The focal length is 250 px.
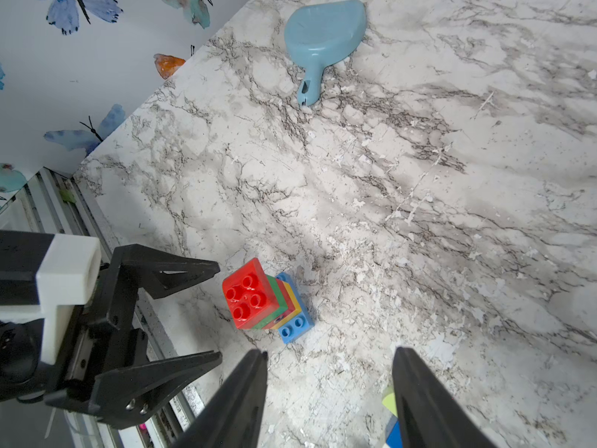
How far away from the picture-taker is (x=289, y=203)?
0.336m

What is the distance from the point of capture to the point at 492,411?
198 millimetres

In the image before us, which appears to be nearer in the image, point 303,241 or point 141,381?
point 141,381

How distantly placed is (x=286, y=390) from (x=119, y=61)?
62.9 cm

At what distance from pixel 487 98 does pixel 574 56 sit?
0.362 ft

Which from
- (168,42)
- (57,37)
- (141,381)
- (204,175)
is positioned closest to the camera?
(141,381)

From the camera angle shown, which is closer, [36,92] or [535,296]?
[535,296]

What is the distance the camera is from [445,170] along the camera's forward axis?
279mm

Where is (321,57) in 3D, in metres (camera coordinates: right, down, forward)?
(0.037, -0.242, 0.386)

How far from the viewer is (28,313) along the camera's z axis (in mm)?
154

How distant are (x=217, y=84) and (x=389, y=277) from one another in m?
0.434

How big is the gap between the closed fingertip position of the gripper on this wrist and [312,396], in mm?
191

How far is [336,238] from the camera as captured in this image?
0.298m

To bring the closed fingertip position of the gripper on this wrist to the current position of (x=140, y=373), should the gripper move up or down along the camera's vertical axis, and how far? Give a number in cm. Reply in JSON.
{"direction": "down", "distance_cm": 4.9}

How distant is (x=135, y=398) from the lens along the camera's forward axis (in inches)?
7.50

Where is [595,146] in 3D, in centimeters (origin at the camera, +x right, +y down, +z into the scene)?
(31.5, -7.7, 23.3)

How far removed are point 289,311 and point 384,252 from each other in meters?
0.119

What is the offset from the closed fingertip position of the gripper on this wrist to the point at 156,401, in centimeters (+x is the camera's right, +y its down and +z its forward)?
(-11.6, 7.5, 10.8)

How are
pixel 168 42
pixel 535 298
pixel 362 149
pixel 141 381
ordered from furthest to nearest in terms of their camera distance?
pixel 168 42, pixel 362 149, pixel 535 298, pixel 141 381

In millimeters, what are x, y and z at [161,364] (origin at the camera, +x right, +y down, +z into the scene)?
(-101, 98, 199)

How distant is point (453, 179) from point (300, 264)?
0.200 metres

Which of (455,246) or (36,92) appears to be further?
(36,92)

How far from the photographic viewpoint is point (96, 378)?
0.178m

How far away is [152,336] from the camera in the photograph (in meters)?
0.339

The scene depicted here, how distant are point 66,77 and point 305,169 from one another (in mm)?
489

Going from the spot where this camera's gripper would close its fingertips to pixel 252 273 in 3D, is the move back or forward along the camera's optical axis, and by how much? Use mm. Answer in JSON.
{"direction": "forward", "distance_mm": 115}

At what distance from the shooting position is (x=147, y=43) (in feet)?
1.768
